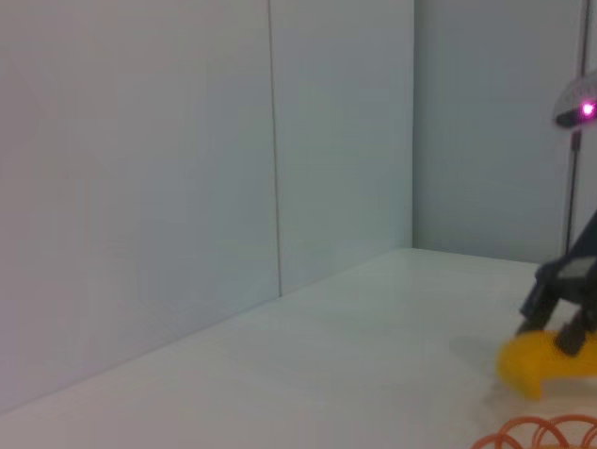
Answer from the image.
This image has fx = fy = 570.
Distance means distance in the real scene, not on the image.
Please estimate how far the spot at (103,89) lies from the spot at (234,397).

0.302 m

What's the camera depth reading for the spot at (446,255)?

0.963 m

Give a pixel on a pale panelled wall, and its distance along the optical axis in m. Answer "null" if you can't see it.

(185,168), 0.615 m

